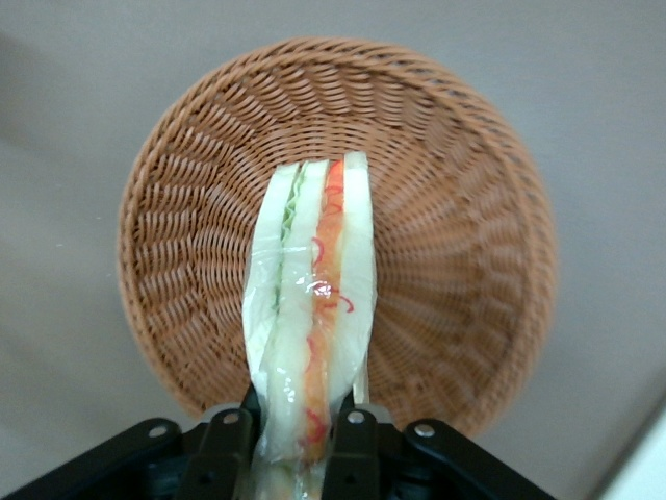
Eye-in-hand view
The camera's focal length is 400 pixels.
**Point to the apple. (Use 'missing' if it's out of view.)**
missing

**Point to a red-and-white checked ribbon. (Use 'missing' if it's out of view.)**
missing

